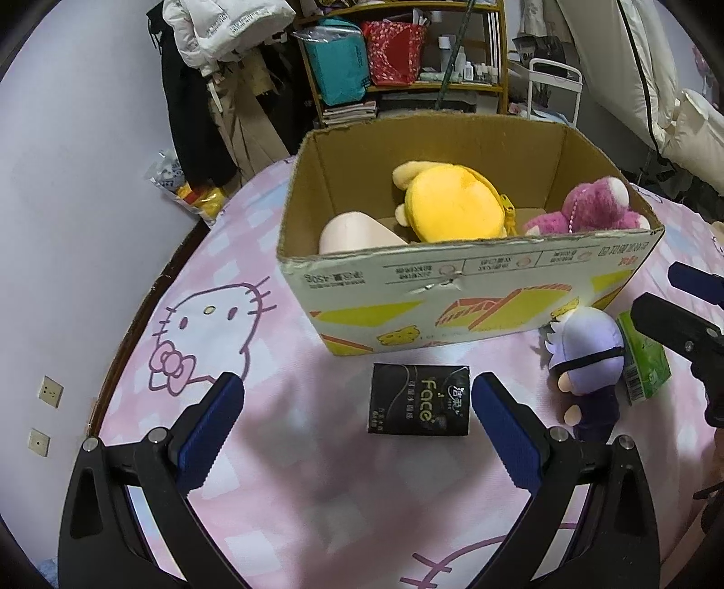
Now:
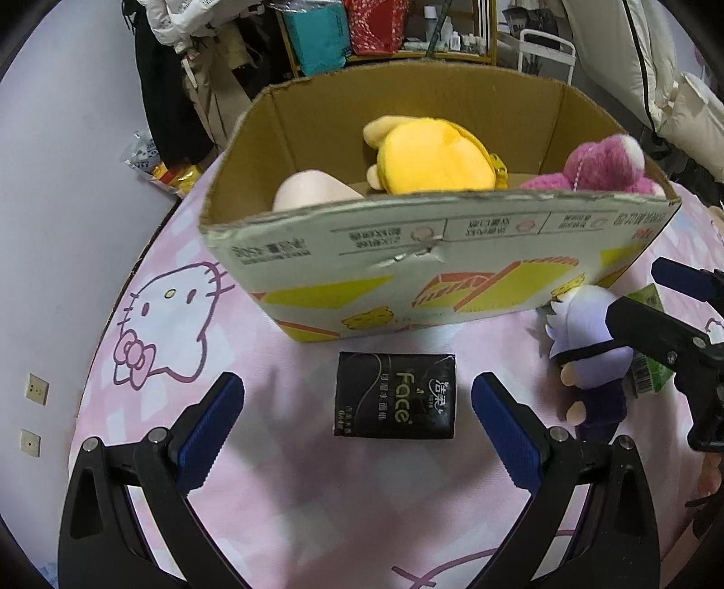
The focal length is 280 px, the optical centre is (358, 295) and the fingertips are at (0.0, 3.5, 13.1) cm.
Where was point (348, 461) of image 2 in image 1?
[377, 456]
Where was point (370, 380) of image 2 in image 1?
[399, 386]
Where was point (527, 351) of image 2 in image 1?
[530, 364]
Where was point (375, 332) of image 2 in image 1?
[403, 348]
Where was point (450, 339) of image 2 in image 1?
[465, 353]
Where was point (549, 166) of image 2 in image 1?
[553, 201]
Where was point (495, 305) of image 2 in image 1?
[502, 325]
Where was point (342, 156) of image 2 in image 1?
[373, 193]
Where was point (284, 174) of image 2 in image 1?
[327, 211]
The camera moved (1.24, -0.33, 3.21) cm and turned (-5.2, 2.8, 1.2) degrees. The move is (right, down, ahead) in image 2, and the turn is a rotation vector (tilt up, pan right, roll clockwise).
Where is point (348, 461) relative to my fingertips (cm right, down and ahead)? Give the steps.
Match in image 1: (377, 456)
Lens distortion: significant, but it mostly cancels in the depth
Without the rotation = (377, 456) rotated by (5.2, -2.8, -1.2) degrees = (366, 423)
Parallax in y = 423 - 461 = -38 px
Pixels from centre = 423 - 295 = 128 px
Depth = (focal length × move down - pixels from centre × move ahead) / parallax = (280 × (-0.33) - 128 × 3.21) / (-38) = (-92.4 - 410.88) / (-38) = -503.28 / (-38) = 13.2 cm
Right of the camera ≈ -0.5 cm
Down from the camera ≈ 9.0 cm
Offset = (right, down, depth) - fingertips = (-0.5, 9.0, 13.2) - (0.0, 3.5, 13.1) = (-0.5, 5.5, 0.1) cm
Between the fingers? no
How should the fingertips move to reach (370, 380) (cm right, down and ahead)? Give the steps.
Match in image 1: (399, 386)
Lens distortion: too large to triangulate
Depth ≈ 14.1 cm
Right of the camera = (x - centre x) × depth / focal length = (370 - 358) × 14.1 / 280 = 0.6 cm
Down from the camera = (y - centre y) × depth / focal length = (380 - 295) × 14.1 / 280 = 4.3 cm
Offset = (right, down, depth) - fingertips = (0.6, 4.3, 14.1) - (0.0, 3.5, 13.1) = (0.6, 0.8, 1.0) cm
Between the fingers? maybe
